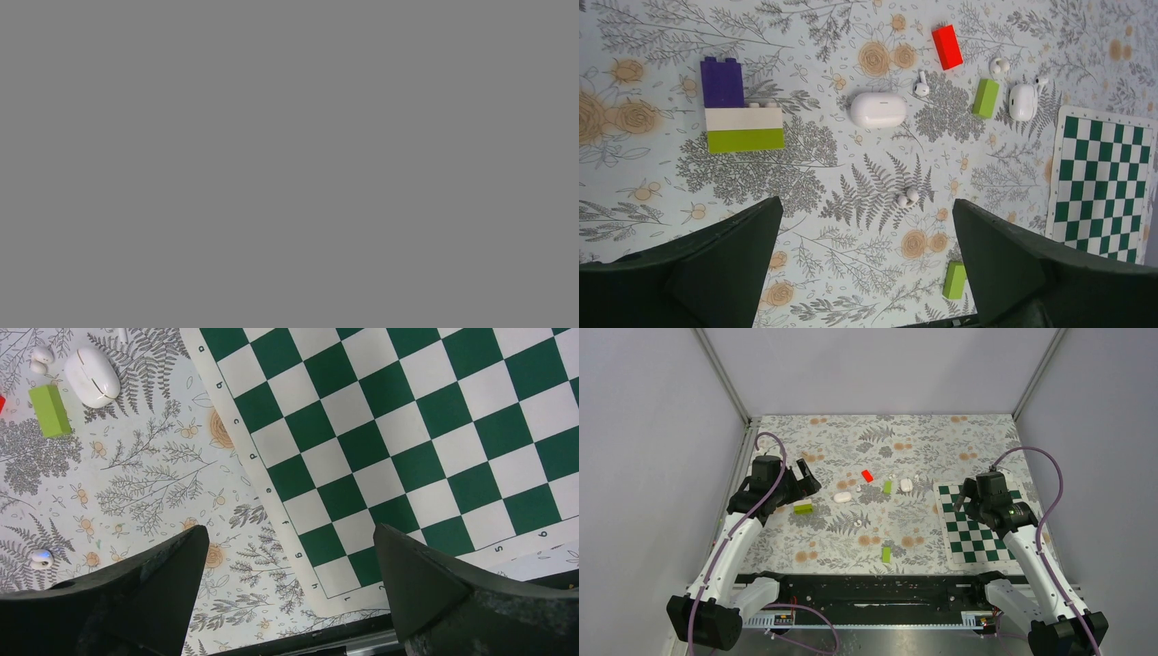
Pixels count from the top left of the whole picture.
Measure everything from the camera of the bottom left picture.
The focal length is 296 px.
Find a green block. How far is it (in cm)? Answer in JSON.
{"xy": [49, 410], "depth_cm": 30.7}
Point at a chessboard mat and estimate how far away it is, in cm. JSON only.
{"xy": [444, 430], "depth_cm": 25.8}
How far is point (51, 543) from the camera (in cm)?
35.7
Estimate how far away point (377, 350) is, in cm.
25.4
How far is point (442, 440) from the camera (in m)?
0.260
